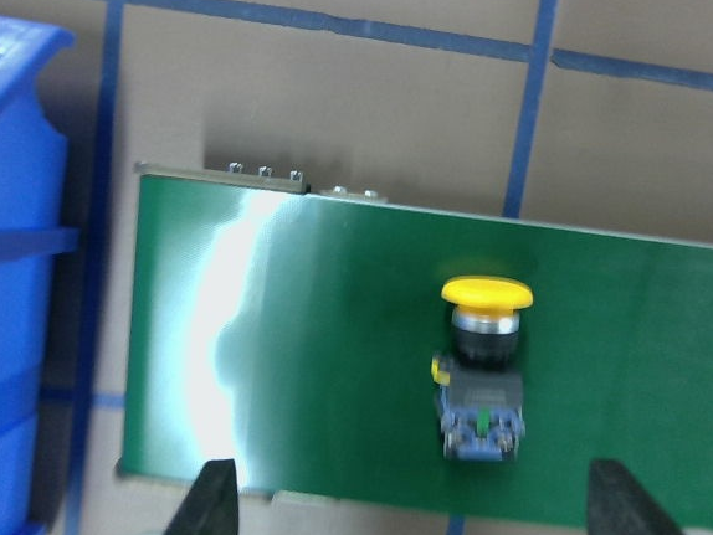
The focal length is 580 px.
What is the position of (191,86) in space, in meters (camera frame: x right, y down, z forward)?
(-0.094, -0.104, 0.336)

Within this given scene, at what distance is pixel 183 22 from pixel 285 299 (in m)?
0.17

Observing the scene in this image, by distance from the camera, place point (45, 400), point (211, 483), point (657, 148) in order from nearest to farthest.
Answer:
1. point (211, 483)
2. point (657, 148)
3. point (45, 400)

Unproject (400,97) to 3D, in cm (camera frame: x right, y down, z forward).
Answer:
(2.5, -9.8, 33.2)

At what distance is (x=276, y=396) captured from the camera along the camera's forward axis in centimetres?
29.7

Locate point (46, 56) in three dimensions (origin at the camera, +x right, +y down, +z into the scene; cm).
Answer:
(-14.9, -10.1, 28.3)

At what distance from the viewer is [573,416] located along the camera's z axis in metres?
0.29

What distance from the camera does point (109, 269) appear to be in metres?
0.36

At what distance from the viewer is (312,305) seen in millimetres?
293

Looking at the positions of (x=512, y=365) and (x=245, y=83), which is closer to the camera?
(x=512, y=365)

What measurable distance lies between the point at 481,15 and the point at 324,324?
195mm

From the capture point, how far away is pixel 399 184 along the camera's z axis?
34.0cm

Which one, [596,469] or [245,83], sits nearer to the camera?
[596,469]

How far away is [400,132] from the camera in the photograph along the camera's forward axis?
33.5 cm

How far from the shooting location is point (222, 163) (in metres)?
0.34

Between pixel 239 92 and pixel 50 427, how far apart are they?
0.24 metres

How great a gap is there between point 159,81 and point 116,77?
25mm

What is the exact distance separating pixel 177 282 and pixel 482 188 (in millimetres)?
178

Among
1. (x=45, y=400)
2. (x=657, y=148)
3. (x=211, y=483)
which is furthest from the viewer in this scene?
(x=45, y=400)

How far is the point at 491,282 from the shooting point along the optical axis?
0.29 m

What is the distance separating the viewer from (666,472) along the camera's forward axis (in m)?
0.30

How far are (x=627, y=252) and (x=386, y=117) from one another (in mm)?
151

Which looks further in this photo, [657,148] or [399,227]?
[657,148]
